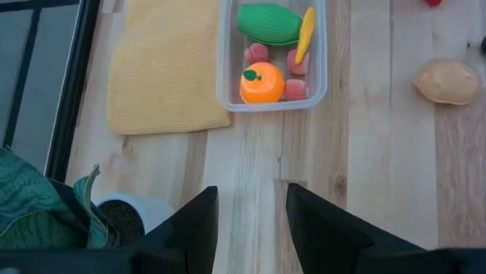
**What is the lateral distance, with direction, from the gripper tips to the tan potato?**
212 mm right

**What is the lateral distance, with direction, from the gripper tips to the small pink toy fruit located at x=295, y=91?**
71 mm right

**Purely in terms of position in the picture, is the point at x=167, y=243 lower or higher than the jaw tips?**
Lower

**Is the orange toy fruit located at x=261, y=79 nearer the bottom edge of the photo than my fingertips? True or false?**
False

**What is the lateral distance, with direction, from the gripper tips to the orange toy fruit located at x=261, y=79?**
28 mm right

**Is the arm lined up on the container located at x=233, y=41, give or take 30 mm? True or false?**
False

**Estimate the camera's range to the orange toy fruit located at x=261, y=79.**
301 mm

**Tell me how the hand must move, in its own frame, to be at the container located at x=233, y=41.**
1 mm left, 71 mm up, 276 mm forward

